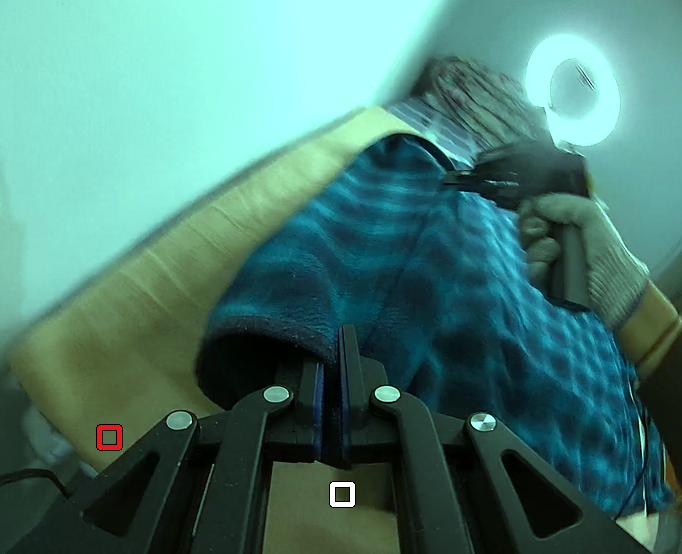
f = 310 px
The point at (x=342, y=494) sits fourteen centimetres from the camera.
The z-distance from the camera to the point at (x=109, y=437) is ten centimetres.
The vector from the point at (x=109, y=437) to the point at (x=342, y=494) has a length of twelve centimetres.
